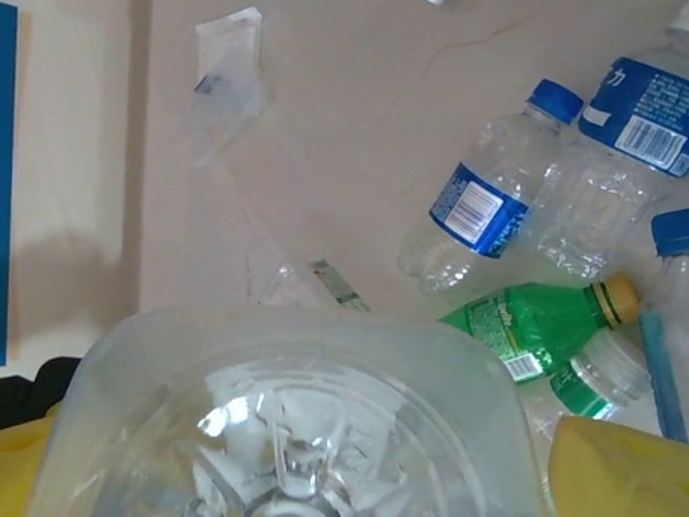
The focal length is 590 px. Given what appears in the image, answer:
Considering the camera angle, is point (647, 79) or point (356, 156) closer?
point (647, 79)

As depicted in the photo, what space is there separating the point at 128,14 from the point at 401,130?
1.576ft

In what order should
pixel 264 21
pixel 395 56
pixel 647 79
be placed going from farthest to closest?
pixel 264 21, pixel 395 56, pixel 647 79

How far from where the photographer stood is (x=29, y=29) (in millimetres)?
656

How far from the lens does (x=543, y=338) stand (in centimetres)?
36.0

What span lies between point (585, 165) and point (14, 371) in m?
0.656

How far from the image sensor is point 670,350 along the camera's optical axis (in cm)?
32.1

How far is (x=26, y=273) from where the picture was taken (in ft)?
2.242

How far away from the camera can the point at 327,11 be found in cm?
52.1

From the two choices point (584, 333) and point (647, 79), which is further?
point (584, 333)

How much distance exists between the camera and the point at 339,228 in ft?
1.699

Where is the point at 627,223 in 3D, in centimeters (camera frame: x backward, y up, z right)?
(-32.9, 1.9, 15.5)

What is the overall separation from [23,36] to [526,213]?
0.602 m

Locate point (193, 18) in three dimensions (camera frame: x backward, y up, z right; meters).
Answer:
(-0.644, 0.268, -0.169)

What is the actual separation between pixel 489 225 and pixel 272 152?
265 mm

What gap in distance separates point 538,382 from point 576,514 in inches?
11.91

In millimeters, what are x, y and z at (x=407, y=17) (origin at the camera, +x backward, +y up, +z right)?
(-468, 193, 51)

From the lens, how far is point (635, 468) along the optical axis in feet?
0.247

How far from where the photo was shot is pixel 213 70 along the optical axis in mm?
603

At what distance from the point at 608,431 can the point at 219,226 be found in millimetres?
566

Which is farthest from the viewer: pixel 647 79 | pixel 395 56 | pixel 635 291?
pixel 395 56

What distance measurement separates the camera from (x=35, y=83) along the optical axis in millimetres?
668

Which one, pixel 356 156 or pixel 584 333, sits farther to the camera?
pixel 356 156
